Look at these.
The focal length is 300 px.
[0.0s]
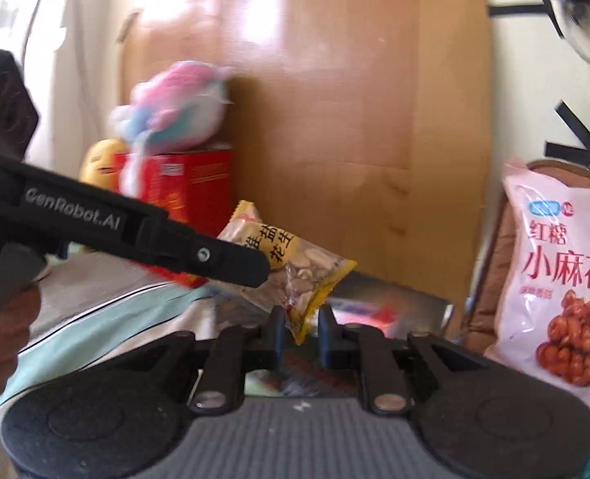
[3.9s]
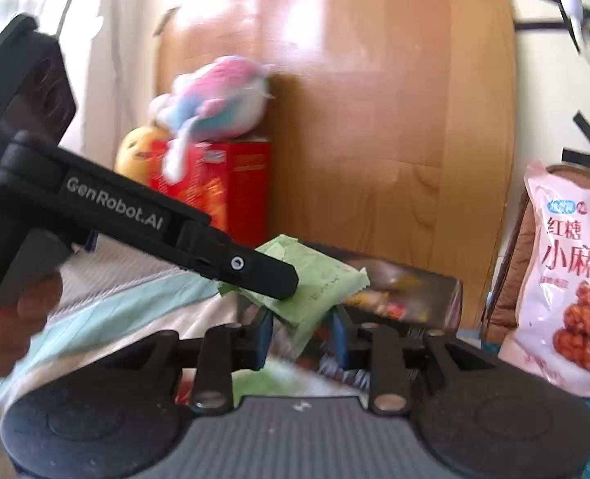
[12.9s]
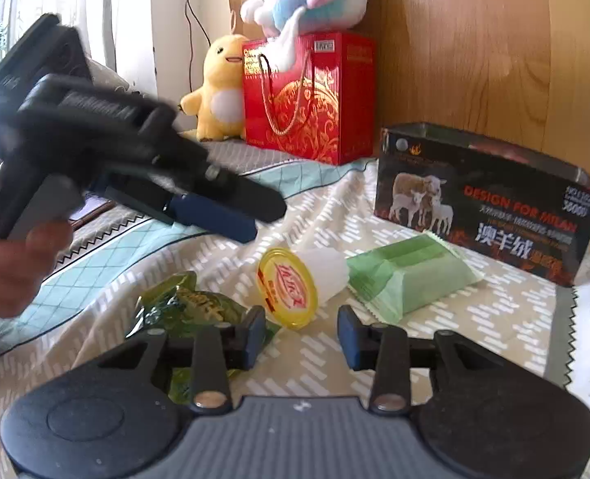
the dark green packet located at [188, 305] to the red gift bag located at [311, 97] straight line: 13.0 inches
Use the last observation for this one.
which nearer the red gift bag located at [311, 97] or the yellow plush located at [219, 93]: The red gift bag
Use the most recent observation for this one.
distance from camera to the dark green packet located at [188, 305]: 5.7 inches
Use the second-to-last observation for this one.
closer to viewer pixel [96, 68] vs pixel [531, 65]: Pixel [531, 65]
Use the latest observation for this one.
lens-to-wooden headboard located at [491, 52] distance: 10.1 inches
